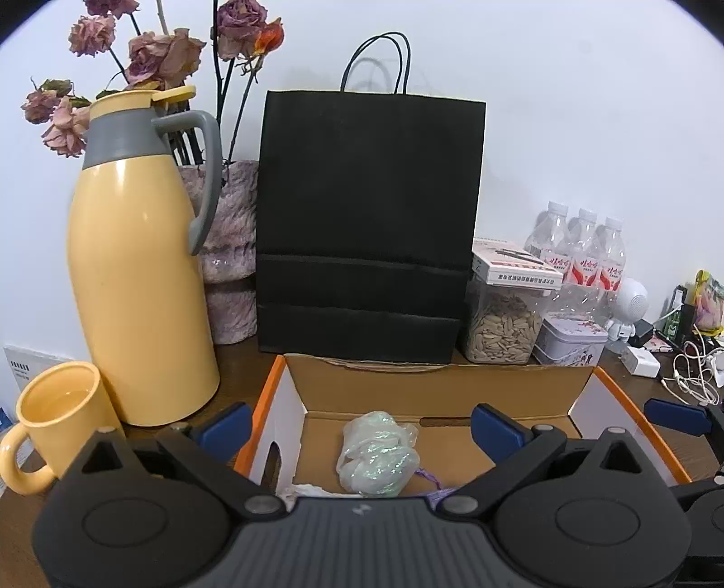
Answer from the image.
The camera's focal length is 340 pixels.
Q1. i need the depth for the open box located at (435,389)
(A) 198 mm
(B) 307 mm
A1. (B)

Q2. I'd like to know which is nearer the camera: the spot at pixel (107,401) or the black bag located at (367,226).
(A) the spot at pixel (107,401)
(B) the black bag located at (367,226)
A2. (A)

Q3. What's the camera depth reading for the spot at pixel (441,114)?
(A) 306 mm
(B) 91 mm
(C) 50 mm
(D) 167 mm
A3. (A)

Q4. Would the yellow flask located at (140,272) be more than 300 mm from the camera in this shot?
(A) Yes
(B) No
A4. (B)

